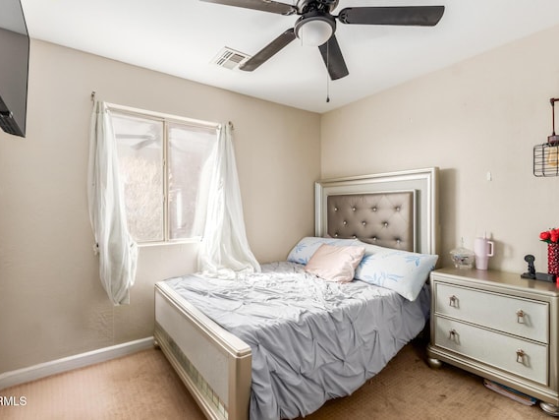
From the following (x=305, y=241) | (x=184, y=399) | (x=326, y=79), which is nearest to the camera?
(x=184, y=399)

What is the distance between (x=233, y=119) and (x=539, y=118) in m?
2.37

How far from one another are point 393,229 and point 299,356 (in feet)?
5.11

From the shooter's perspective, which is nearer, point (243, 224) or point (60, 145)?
point (60, 145)

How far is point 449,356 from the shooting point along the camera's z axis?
2.04m

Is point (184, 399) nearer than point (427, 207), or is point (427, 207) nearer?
point (184, 399)

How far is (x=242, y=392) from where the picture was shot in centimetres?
126

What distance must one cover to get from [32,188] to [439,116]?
314cm

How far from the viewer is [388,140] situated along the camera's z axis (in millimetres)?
2840

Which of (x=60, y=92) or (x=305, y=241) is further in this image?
(x=305, y=241)

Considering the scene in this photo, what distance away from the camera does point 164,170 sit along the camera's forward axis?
8.26ft

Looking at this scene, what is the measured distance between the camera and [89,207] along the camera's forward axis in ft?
6.87

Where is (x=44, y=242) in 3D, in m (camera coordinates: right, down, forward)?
(-1.64, 0.23, 1.99)

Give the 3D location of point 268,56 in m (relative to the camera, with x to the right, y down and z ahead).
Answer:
(-0.07, -0.96, 1.83)

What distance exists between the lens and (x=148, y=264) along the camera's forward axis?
2395 mm

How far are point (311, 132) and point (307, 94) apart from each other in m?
0.58

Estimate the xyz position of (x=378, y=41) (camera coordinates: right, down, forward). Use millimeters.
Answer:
(692, -1173, 2054)

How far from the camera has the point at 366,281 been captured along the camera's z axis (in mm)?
2312

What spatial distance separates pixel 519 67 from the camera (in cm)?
207

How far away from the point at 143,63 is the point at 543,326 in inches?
126

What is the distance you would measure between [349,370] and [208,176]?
1950mm

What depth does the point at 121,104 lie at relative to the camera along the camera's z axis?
2.27 meters

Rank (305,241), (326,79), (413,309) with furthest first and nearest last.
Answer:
(305,241) > (326,79) > (413,309)
